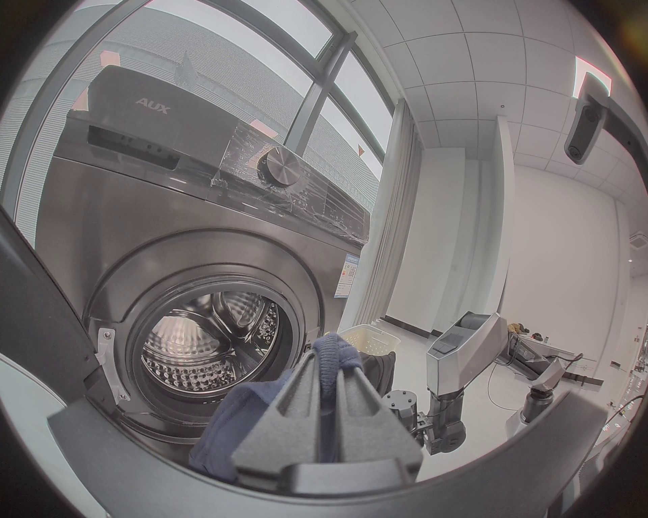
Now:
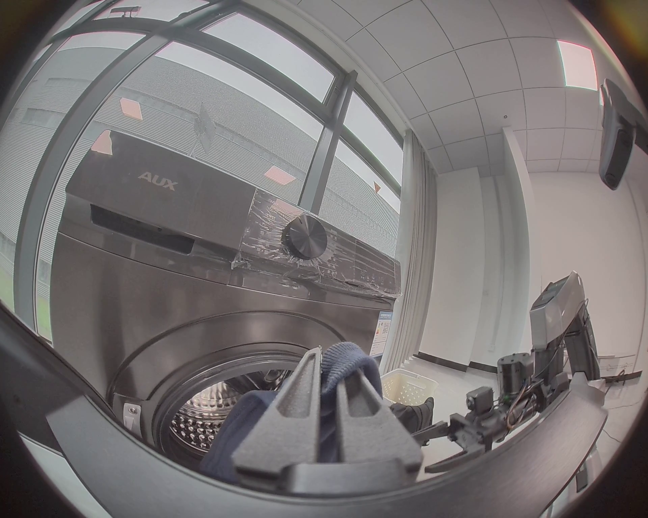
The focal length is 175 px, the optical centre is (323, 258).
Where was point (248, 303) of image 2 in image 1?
[224, 221]
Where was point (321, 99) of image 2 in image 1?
[314, 55]
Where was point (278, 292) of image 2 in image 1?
[251, 213]
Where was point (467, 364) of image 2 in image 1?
[429, 331]
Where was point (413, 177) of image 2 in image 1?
[398, 146]
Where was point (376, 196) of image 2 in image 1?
[358, 159]
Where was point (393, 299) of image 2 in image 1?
[360, 245]
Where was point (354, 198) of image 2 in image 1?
[336, 158]
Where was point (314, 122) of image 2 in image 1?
[303, 77]
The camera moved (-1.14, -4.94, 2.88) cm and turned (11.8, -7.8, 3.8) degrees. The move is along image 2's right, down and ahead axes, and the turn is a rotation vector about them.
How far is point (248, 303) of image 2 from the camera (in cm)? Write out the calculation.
Match in image 1: (224, 221)
Lens distortion: too large to triangulate
Estimated depth ~ 19.4 cm
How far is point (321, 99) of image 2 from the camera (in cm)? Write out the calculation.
Match in image 1: (314, 55)
Lens distortion: too large to triangulate
Estimated depth ~ 120.8 cm
